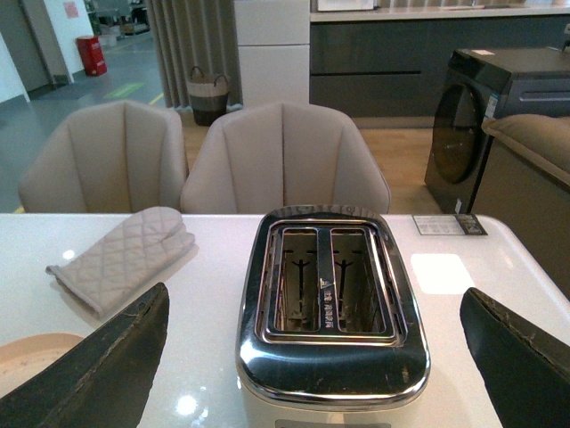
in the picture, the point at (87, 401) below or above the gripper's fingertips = Below
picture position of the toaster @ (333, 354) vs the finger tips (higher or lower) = Lower
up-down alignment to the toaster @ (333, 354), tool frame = Down by 15.0 centimeters
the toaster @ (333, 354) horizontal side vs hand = Right
